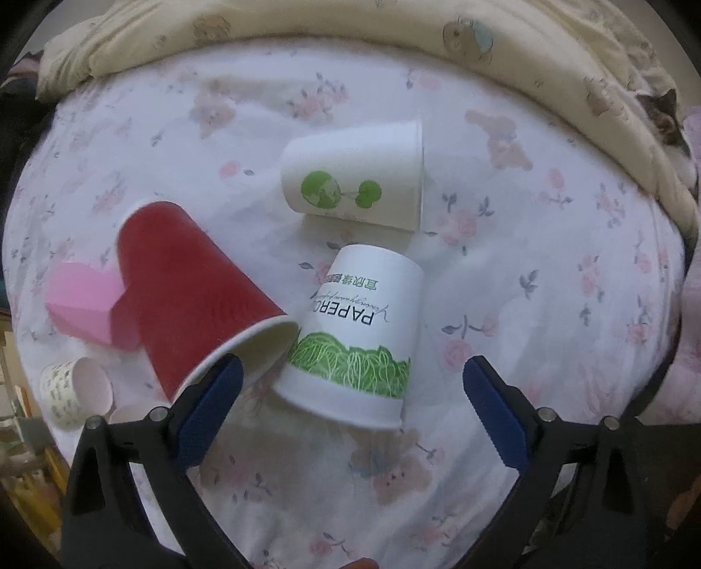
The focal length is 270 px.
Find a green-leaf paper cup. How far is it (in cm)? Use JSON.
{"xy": [346, 370], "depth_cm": 10.7}
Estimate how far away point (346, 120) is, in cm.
18.5
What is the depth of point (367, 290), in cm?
12.1
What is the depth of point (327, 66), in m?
0.19
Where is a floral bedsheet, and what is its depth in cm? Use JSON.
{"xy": [553, 267], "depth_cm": 16.6}
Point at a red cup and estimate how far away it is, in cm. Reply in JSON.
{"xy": [196, 307], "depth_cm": 10.2}
